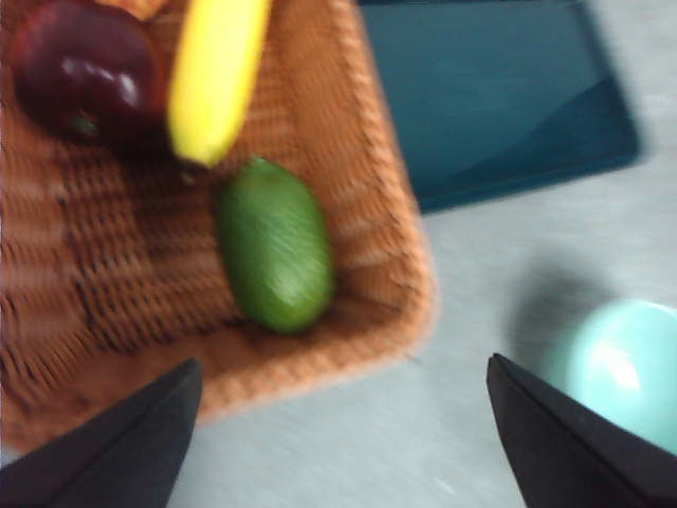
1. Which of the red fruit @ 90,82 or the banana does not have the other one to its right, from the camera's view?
The banana.
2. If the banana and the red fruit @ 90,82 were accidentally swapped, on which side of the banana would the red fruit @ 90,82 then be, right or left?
Right.
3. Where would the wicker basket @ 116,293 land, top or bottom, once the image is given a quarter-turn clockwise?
Top.
